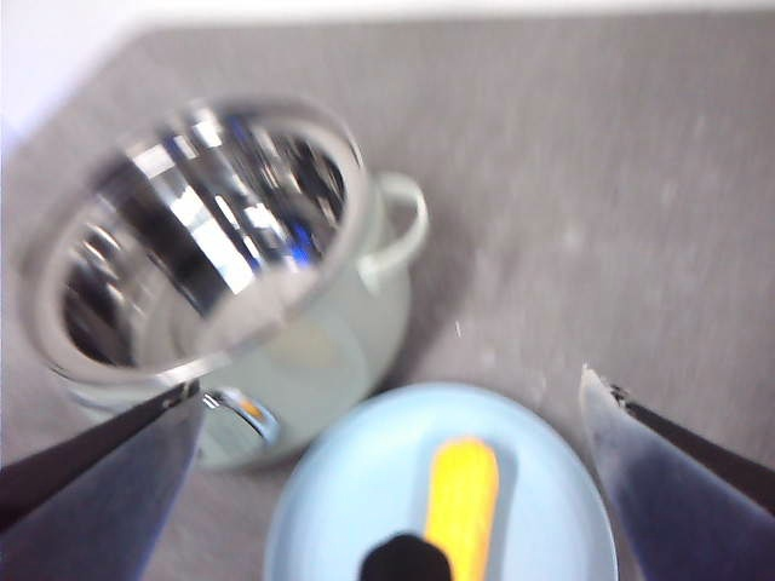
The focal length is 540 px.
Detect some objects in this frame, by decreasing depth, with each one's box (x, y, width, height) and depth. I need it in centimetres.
light blue plate: [264, 384, 354, 197]; 36.1 cm
yellow corn toy: [425, 438, 74, 143]; 31.0 cm

